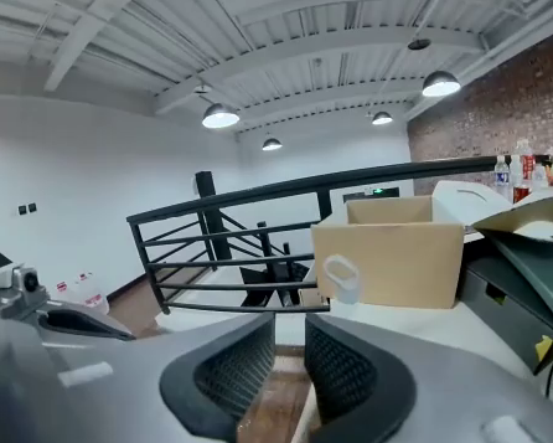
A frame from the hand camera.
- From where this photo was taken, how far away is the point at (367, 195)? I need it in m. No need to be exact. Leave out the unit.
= 5.54
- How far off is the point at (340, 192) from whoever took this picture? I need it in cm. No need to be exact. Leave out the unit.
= 576
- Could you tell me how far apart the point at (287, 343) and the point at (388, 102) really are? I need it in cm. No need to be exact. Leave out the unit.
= 647
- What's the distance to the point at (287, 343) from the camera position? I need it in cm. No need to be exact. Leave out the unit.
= 105
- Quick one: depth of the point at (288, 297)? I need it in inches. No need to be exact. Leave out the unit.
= 190
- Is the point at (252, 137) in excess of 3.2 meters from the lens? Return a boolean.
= true
